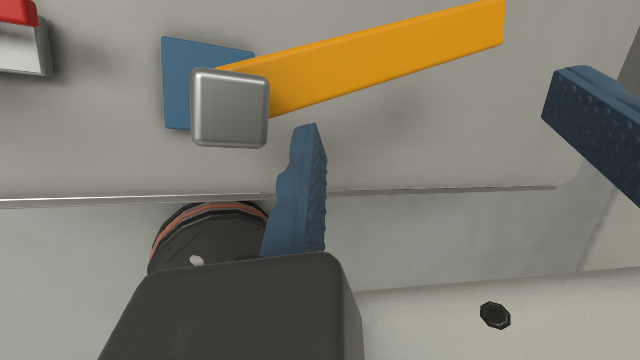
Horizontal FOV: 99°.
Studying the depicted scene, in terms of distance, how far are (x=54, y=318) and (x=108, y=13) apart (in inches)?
54.71

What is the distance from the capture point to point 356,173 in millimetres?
427

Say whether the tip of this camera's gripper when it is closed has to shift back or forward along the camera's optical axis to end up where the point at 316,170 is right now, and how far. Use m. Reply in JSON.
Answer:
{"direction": "back", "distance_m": 0.024}

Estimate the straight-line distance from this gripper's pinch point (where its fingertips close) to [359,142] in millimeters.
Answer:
284

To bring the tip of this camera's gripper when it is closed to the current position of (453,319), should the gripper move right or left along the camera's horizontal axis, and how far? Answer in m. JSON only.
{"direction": "right", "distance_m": 0.020}

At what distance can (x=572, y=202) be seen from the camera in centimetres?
239.2

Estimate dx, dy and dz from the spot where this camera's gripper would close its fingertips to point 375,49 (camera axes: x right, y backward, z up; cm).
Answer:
(3.4, -4.3, 6.5)

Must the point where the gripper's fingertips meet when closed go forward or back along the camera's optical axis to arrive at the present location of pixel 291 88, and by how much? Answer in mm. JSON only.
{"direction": "forward", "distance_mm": 30}

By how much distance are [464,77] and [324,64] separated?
1.228 feet

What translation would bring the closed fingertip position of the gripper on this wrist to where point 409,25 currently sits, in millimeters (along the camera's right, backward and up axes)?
(57, -46, 82)

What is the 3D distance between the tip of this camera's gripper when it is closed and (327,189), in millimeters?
302

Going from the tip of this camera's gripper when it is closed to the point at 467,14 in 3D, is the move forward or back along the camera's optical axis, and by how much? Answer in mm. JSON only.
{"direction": "forward", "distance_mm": 61}

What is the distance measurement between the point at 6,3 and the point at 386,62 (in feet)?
0.84

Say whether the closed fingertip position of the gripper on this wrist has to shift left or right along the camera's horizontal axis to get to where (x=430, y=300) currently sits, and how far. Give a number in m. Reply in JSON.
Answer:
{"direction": "right", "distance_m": 0.018}

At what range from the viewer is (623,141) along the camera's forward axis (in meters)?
0.08

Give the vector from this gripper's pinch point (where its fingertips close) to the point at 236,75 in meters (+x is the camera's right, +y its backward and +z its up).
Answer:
(-0.033, 0.030, 0.020)

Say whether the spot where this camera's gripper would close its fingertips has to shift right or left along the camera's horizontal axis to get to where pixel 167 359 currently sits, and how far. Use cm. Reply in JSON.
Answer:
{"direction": "left", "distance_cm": 1.9}

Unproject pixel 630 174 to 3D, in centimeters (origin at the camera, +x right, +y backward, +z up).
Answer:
(9.3, -8.3, 0.2)

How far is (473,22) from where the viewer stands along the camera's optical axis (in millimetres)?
200

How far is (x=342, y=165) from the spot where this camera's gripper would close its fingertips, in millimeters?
279
